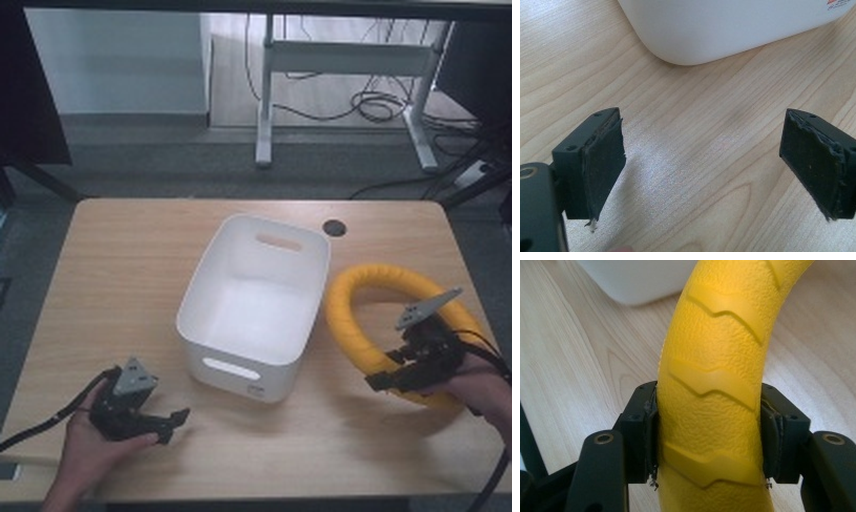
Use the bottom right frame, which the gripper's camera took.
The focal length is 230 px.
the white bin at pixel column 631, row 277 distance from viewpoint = 17.3 centimetres
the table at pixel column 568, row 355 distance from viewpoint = 21.9 centimetres
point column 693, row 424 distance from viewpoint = 6.8 centimetres
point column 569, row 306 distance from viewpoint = 23.4 centimetres
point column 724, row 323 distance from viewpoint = 6.5 centimetres
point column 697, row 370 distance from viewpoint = 6.6 centimetres
